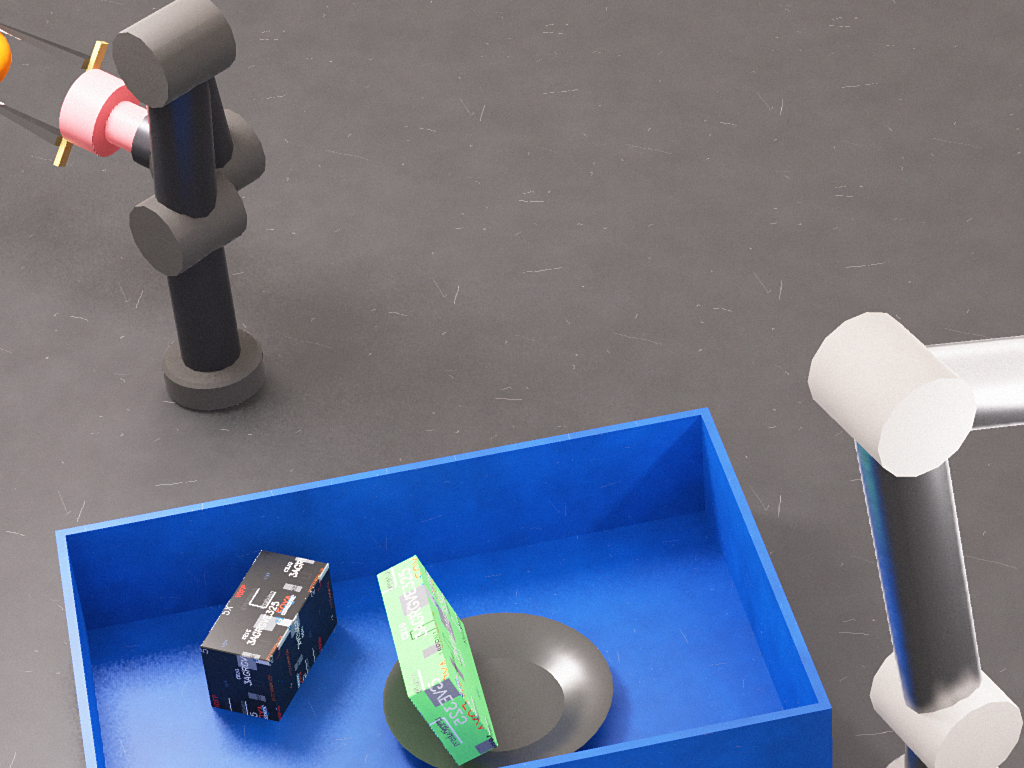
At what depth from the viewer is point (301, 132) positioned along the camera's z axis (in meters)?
3.368

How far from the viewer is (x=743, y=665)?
8.722 feet

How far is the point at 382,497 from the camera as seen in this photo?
8.959ft

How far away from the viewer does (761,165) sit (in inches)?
128.09

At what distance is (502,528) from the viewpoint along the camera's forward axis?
109.57 inches

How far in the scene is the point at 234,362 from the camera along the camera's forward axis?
2996 millimetres

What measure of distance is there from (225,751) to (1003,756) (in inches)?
26.61

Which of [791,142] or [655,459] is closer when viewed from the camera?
[655,459]

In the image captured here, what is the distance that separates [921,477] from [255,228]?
1.203m

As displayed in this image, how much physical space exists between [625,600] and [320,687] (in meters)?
0.288

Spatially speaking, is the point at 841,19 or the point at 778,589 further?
the point at 841,19

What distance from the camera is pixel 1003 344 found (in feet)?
7.225

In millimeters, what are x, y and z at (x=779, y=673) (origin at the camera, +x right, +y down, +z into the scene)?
(231, 250, 2601)

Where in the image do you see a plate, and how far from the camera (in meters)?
(521,689), 2.650 meters

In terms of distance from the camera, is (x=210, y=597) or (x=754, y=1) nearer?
(x=210, y=597)

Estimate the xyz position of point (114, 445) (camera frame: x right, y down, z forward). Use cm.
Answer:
(-39.1, 6.0, 296.4)

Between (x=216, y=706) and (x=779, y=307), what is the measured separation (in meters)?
0.755

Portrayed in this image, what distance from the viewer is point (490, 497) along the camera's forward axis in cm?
275.7
